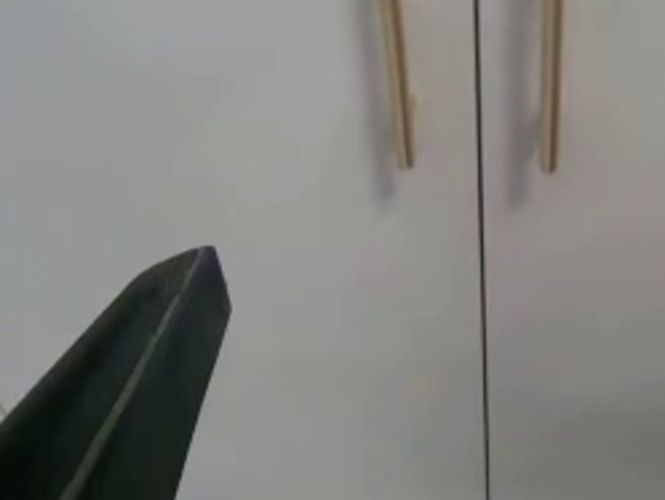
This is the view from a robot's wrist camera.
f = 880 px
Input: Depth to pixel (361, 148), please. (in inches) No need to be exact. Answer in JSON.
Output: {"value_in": 21}
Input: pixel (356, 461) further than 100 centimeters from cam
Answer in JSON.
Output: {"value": false}
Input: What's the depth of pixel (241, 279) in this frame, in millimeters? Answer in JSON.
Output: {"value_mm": 622}
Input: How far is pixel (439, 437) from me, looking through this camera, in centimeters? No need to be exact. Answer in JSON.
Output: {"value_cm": 71}
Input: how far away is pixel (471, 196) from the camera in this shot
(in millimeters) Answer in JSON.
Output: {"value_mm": 539}
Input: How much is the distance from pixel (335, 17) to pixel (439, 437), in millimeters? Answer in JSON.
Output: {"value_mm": 368}
